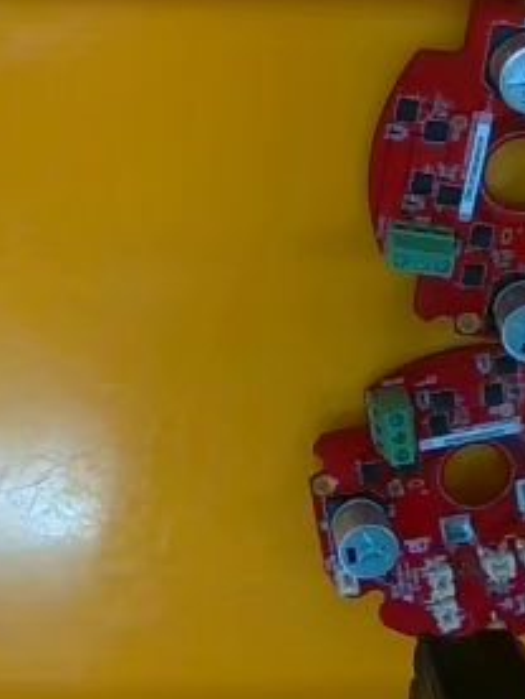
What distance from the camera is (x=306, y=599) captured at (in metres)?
0.317

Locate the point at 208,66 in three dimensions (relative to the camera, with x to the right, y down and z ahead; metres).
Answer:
(-0.013, -0.068, 0.231)

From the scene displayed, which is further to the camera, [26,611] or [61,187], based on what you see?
[26,611]

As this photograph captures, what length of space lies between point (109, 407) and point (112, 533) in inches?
1.71

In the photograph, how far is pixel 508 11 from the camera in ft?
0.743

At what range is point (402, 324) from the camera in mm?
272

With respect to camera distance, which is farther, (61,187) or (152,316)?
(152,316)

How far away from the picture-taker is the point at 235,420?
0.283 meters

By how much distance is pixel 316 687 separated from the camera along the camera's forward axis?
336 mm

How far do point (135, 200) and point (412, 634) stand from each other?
15.3 centimetres

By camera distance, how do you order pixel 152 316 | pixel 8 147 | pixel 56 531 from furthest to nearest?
pixel 56 531
pixel 152 316
pixel 8 147

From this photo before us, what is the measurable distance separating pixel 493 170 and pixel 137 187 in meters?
0.089

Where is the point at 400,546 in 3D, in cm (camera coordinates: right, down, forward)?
(3.8, 5.4, 29.4)

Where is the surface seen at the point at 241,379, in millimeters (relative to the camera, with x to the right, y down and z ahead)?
(-6, 8, 276)

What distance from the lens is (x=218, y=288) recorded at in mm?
262

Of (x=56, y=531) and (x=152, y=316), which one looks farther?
(x=56, y=531)

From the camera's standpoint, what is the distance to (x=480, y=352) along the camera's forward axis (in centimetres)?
27.5

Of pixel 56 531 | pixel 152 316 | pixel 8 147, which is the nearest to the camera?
pixel 8 147

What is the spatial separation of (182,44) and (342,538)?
137 mm

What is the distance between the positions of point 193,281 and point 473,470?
98mm

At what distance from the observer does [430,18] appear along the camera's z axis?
231 millimetres

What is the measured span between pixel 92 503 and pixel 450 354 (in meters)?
0.110

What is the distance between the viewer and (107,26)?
22.4cm
